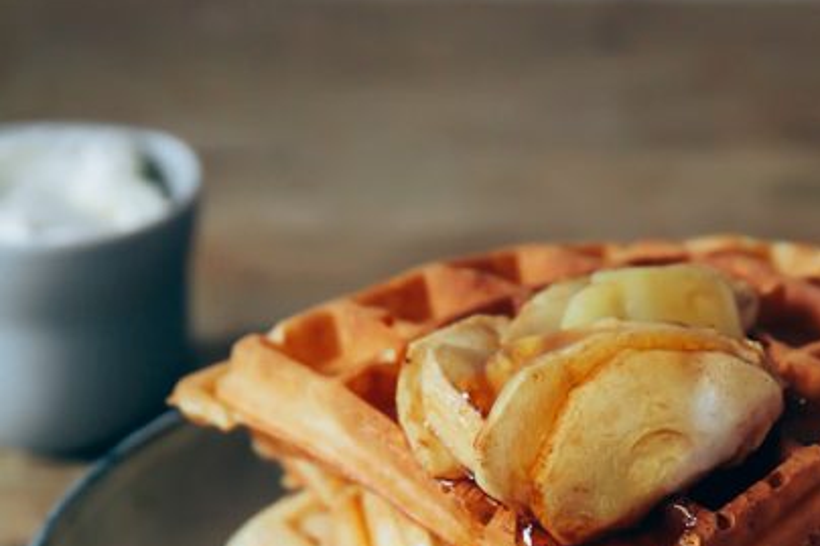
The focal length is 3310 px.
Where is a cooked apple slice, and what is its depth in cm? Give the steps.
Pixel: (622, 425)
Edge pixels: (477, 475), (768, 372)
Size in pixels = √((768 − 477)² + (475 − 372)²) = 309 px
Real size ≈ 5.3 cm
Depth = focal length × real size / size in pixels = 3310 × 5.3 / 309 = 56.8 cm
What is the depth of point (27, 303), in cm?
81.3
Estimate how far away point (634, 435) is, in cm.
56.4
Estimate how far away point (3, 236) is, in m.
0.81
